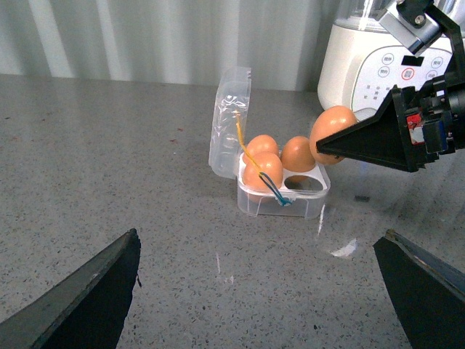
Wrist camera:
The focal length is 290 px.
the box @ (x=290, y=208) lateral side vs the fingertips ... right
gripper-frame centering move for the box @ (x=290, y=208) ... right 0.055 m and down 0.113 m
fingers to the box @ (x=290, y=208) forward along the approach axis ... 0.176 m
